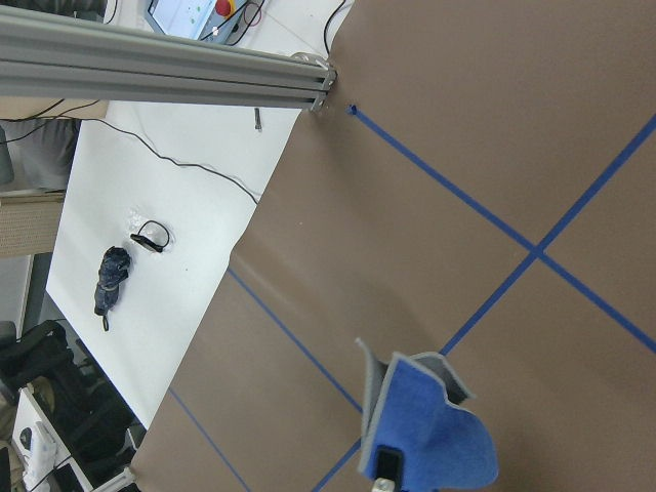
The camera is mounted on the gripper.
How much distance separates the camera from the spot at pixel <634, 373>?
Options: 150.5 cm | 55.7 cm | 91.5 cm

55.7 cm

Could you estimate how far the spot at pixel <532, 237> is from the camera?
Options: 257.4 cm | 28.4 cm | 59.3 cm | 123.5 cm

59.3 cm

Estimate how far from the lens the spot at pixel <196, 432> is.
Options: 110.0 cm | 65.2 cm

110.0 cm

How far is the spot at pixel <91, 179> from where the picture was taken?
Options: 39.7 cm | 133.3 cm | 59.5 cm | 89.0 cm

133.3 cm

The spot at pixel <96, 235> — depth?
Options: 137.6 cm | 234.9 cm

137.6 cm

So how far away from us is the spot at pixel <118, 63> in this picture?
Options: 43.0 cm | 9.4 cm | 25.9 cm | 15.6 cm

43.0 cm

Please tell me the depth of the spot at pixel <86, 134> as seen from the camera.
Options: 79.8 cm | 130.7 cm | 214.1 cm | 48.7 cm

130.7 cm

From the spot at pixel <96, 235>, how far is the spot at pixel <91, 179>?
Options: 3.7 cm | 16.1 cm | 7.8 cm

16.1 cm

